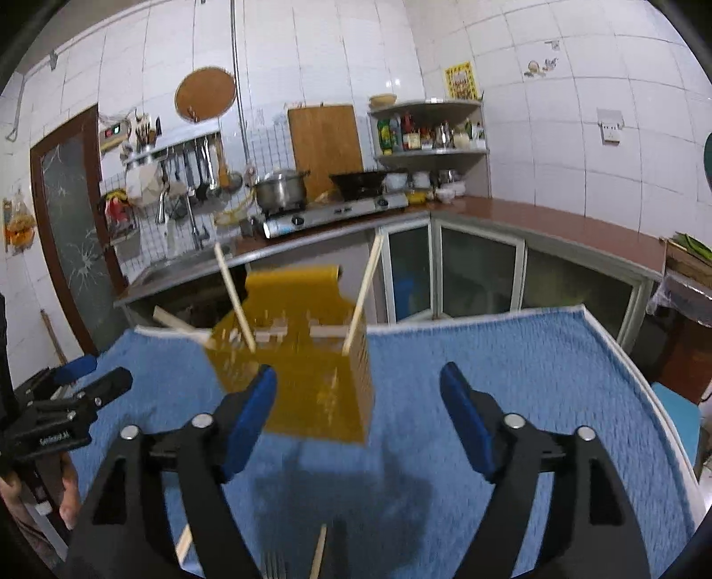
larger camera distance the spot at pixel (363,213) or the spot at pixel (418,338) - the spot at pixel (363,213)
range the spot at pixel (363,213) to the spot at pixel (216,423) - 1.23 m
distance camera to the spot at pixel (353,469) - 0.23 m
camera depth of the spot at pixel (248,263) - 1.02 m
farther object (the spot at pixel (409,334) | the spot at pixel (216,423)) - the spot at pixel (409,334)
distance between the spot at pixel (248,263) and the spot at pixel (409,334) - 0.80 m
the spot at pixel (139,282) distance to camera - 0.97 m
